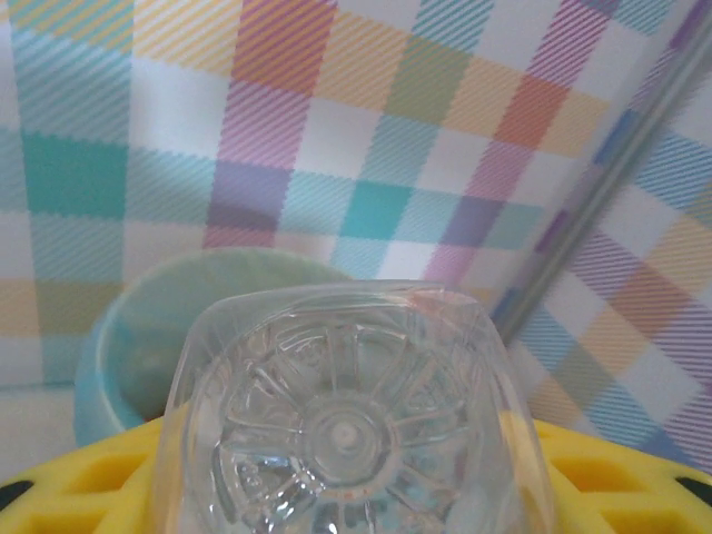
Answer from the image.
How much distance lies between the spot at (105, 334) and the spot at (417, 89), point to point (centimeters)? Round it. 41 cm
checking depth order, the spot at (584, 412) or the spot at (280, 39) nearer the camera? The spot at (280, 39)
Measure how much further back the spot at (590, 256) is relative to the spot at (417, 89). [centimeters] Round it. 24 cm
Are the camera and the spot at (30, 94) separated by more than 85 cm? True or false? False
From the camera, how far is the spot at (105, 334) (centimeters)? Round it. 30 cm
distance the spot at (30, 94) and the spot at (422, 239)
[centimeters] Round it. 49 cm
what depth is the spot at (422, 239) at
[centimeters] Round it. 66 cm
